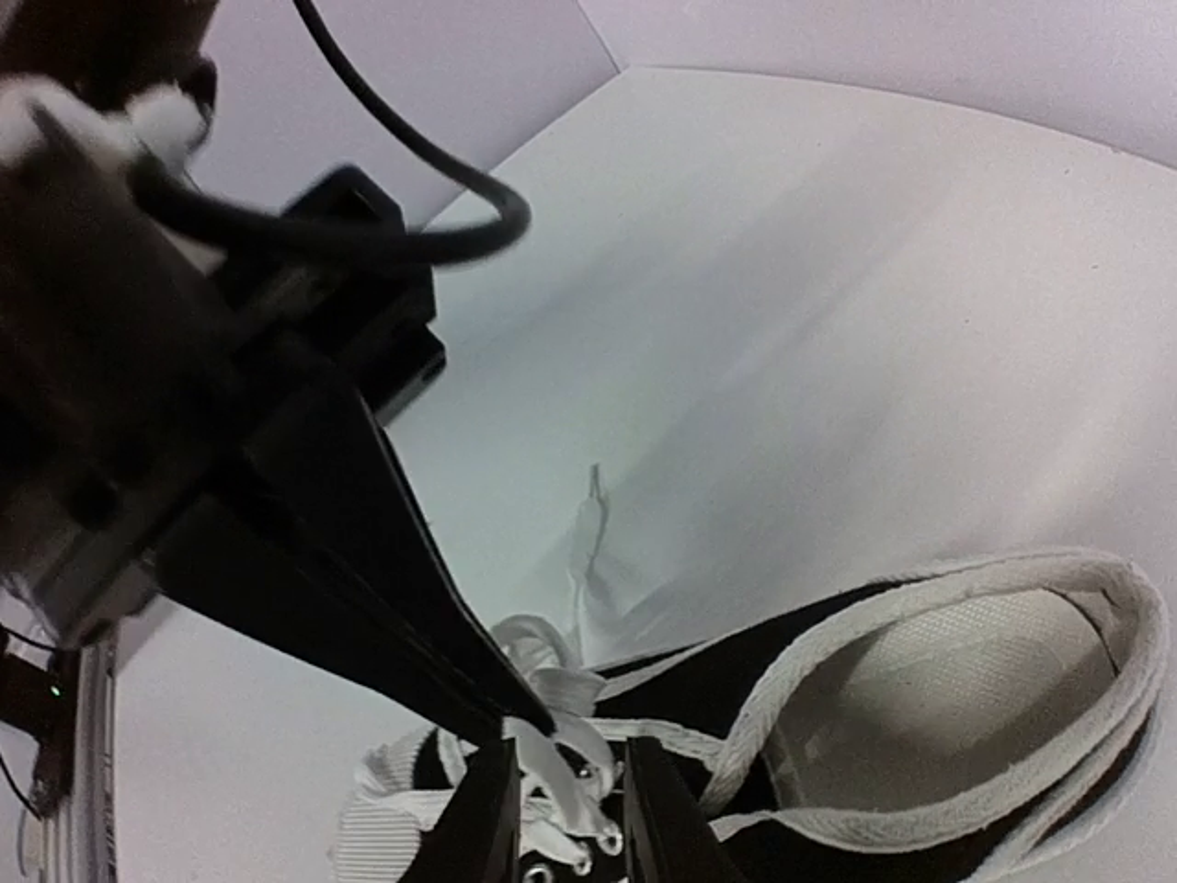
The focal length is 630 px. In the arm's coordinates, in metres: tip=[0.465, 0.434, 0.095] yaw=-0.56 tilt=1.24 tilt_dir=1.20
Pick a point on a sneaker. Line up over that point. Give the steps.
Sneaker: pixel (946, 722)
Going straight down, the gripper lands at: (736, 816)
Offset right in the picture: about 0.062 m
Offset up in the picture: about 0.008 m
Picture right, in the arm's axes = (cos(yaw), sin(yaw)) = (cos(-0.56), sin(-0.56)) = (0.847, -0.531)
Picture up, in the arm's axes = (-sin(yaw), cos(yaw)) = (0.531, 0.847)
Move = offset right * picture right + offset up * picture up = 0.062 * (0.847, -0.531) + 0.008 * (0.531, 0.847) = (0.057, -0.026) m
Target = tip + move = (0.465, 0.434) + (0.057, -0.026) = (0.522, 0.408) m
Length of the move = sqrt(0.057^2 + (-0.026)^2) = 0.063 m
Lined up before moving (within 0.02 m)? 0.063 >= 0.02, so no
